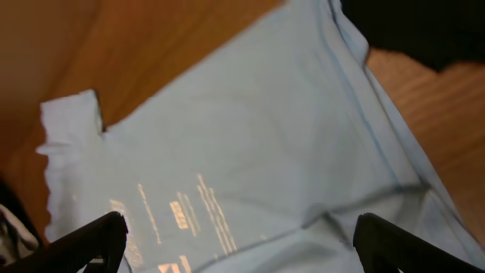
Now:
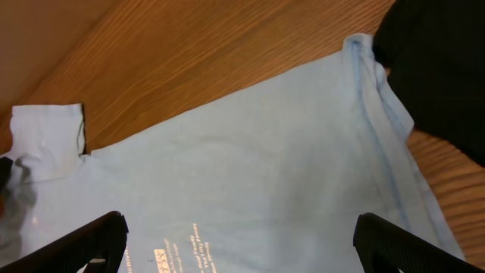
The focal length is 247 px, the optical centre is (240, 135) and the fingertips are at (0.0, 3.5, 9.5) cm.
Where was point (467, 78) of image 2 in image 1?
out of view
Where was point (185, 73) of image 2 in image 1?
[175, 43]
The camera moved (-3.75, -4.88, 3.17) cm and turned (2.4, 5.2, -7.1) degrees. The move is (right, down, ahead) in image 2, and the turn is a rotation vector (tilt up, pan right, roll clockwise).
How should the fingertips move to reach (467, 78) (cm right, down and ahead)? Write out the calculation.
Match in image 1: out of view, so can't triangulate
Depth ~ 18.8 cm
Right of the camera ~ 17.5 cm
Down from the camera ~ -4.4 cm
Offset = (right, down, depth) - fingertips = (17.5, -4.4, 18.8) - (0.0, 3.5, 9.5) = (17.5, -7.9, 9.3) cm
Between the fingers? no
